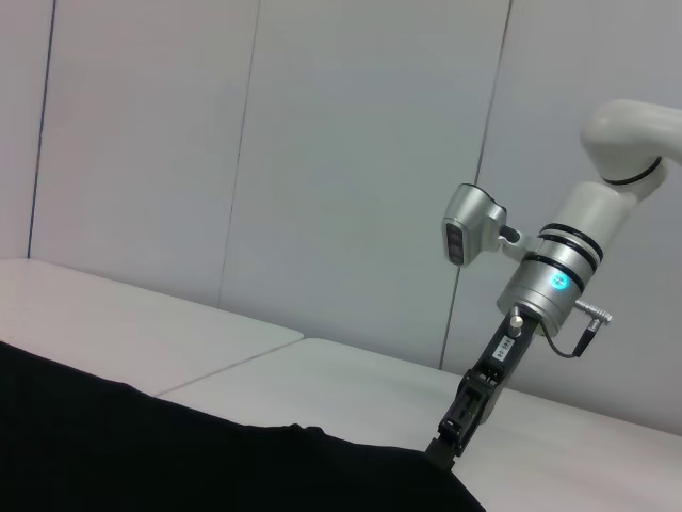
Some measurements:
### Camera distance of the point at (321,187)? (Unit: meters) Digits only.
0.926

### Camera distance of the point at (310,72)? (Unit: meters) Digits only.
0.915

### Camera distance of the point at (612,273)? (Unit: meters) Digits only.
0.804

